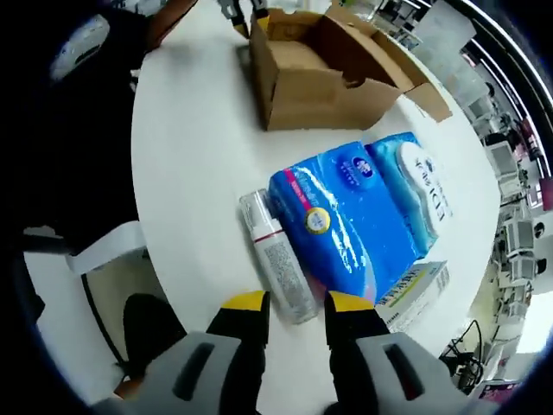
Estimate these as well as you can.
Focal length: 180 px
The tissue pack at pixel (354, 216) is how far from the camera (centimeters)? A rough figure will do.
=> The camera is 13 centimeters from the tissue pack at pixel (354, 216).
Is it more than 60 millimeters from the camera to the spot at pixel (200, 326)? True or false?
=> True
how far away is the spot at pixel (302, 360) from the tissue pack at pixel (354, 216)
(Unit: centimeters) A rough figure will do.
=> Close to 16 centimeters.
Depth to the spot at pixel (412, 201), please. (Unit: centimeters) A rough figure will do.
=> The spot at pixel (412, 201) sits about 15 centimeters away.
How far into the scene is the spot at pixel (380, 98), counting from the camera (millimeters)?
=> About 168 millimeters.
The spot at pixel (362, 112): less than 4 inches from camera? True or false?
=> False
